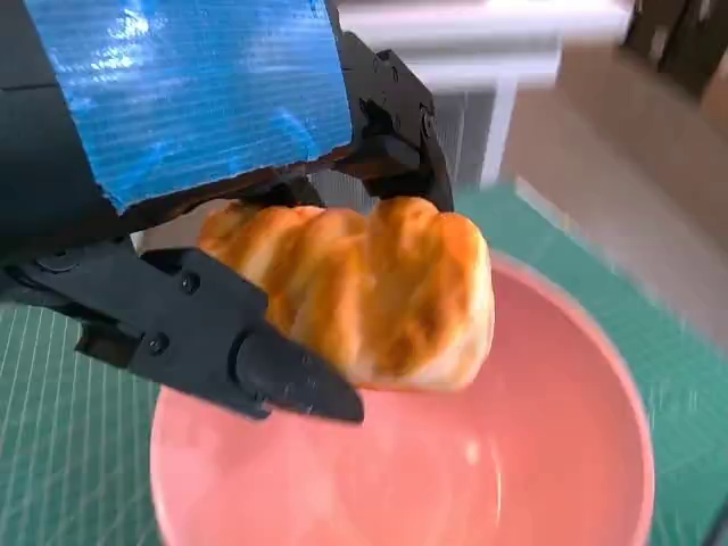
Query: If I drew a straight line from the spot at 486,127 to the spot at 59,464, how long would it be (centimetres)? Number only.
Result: 102.8
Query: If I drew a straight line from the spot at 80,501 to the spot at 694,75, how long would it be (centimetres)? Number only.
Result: 237.2
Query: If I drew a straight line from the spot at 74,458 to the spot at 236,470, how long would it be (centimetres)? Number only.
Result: 15.1
